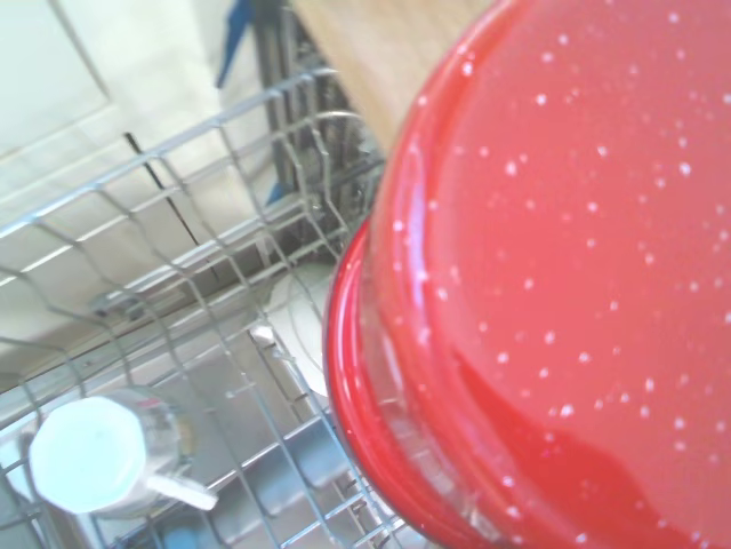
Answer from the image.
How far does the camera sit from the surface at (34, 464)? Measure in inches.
14.0 in
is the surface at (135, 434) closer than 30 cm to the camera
no
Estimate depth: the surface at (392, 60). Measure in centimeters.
21.2 cm
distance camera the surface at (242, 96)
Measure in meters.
0.425 m
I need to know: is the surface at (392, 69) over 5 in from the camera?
yes
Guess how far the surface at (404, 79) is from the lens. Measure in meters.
0.210 m
